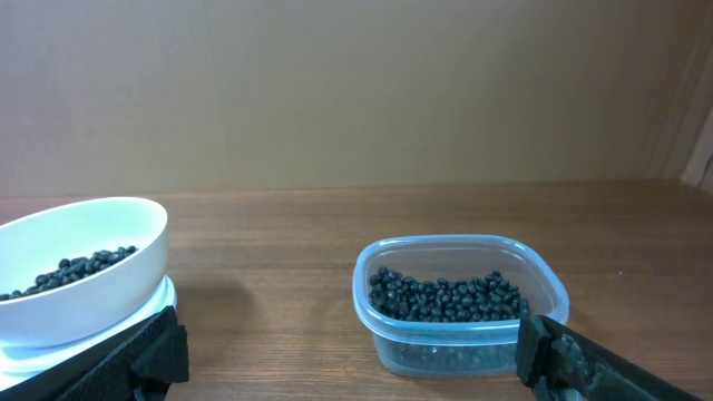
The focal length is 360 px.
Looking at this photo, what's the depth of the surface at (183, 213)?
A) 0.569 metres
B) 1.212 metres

A

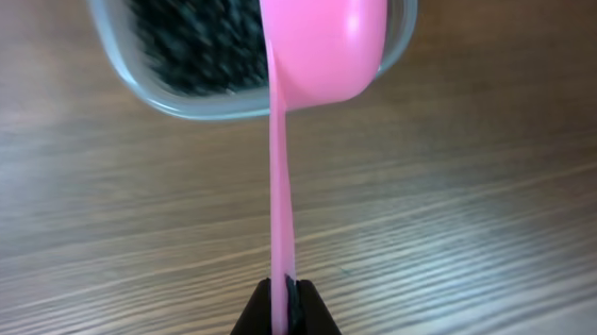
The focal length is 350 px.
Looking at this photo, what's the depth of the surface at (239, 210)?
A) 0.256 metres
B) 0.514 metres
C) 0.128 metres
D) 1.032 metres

A

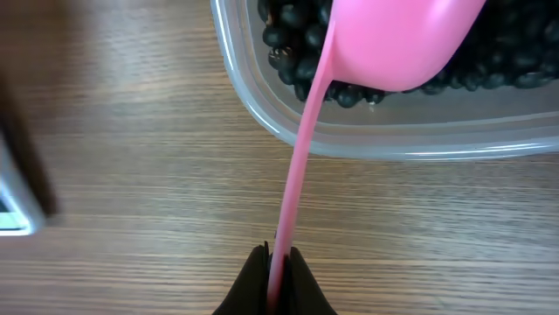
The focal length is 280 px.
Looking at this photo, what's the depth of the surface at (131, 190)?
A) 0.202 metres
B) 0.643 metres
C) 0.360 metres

A

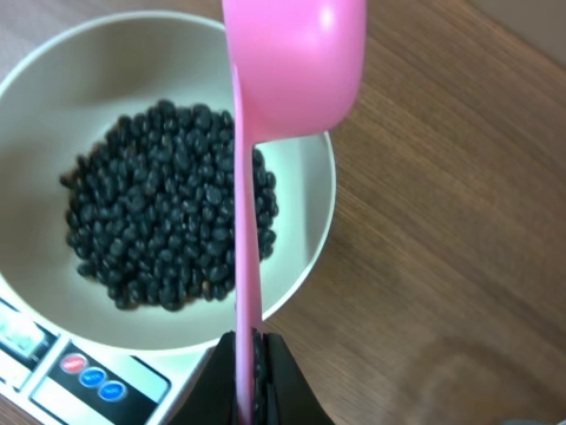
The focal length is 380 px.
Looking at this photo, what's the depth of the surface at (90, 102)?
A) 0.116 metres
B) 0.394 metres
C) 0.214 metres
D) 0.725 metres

C

